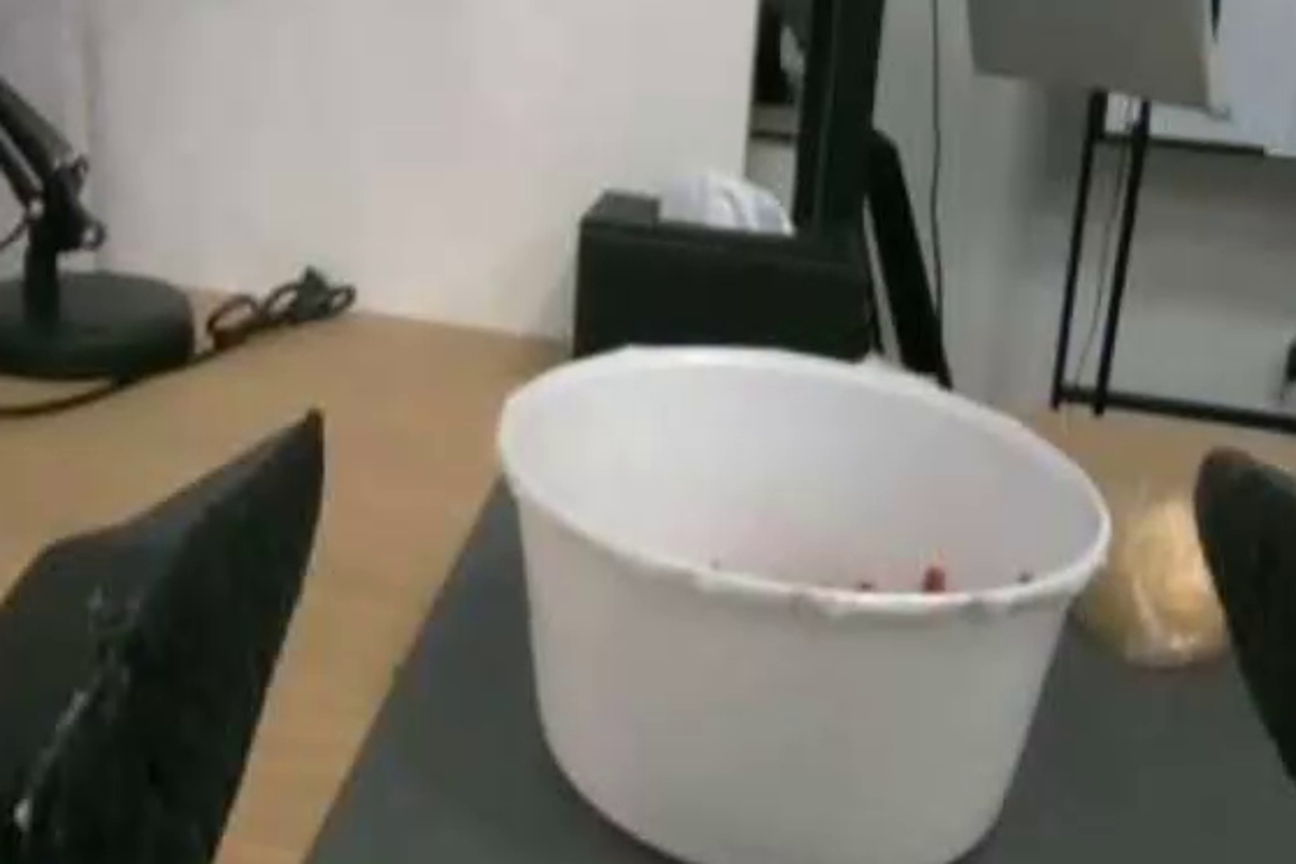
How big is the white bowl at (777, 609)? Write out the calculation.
Real span ≈ 17.9 cm
Edges: (518, 503), (1032, 714)
Apparent span = √((1032 − 518)² + (714 − 503)²) = 556 px
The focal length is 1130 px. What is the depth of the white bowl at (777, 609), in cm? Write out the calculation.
Depth = focal length × real span / apparent span = 1130 × 17.9 / 556 = 36.4 cm
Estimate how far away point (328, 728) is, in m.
0.437
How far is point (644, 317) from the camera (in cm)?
77.9
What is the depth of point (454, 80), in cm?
87.6
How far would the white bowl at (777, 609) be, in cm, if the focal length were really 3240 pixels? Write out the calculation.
Depth = focal length × real span / apparent span = 3240 × 17.9 / 556 = 104.3 cm
